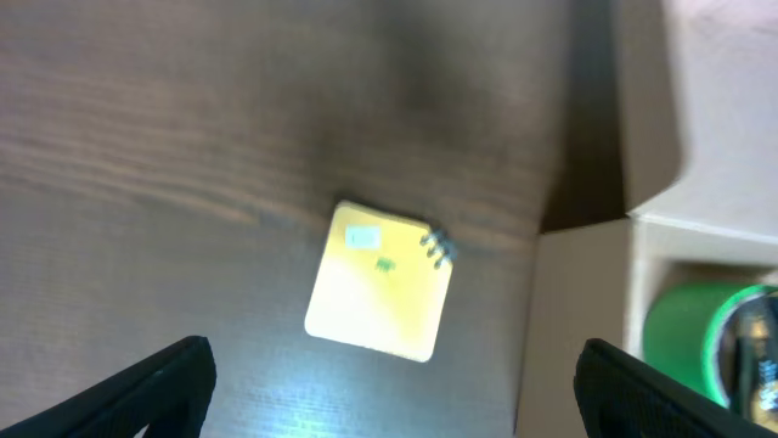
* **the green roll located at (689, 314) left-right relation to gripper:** right
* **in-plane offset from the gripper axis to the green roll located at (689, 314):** right by 17.8 cm and down by 8.1 cm
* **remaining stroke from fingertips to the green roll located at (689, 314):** 11.4 cm
